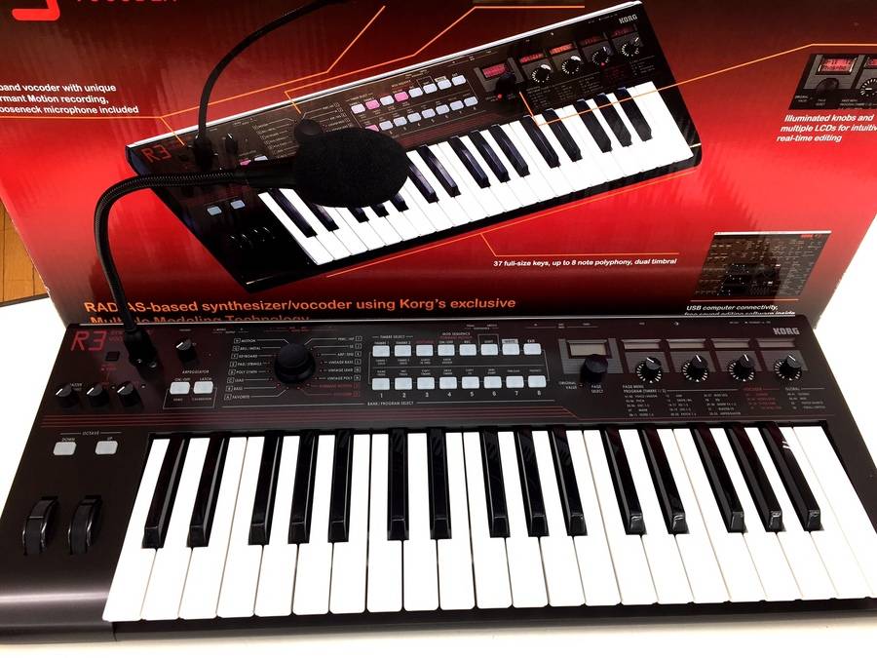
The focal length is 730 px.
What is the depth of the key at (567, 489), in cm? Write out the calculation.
Endpoints: (556, 428), (578, 536)
True span ≈ 8.0 cm
Span in the image = sqrt((578 - 556)^2 + (536 - 428)^2) = 110 px
Depth = focal length * true span / span in the image = 730 * 8.0 / 110 = 53.1 cm
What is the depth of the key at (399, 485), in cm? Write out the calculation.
Endpoints: (398, 430), (398, 540)
True span ≈ 8.0 cm
Span in the image = 540 - 430 = 110 px
Depth = focal length * true span / span in the image = 730 * 8.0 / 110 = 53.1 cm
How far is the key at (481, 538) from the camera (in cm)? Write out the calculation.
Endpoints: (475, 432), (495, 608)
True span ≈ 12.5 cm
Span in the image = sqrt((495 - 475)^2 + (608 - 432)^2) = 177 px
Depth = focal length * true span / span in the image = 730 * 12.5 / 177 = 51.6 cm
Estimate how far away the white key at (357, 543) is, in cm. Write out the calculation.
Endpoints: (359, 434), (346, 613)
True span ≈ 12.7 cm
Span in the image = sqrt((359 - 346)^2 + (613 - 434)^2) = 179 px
Depth = focal length * true span / span in the image = 730 * 12.7 / 179 = 51.8 cm
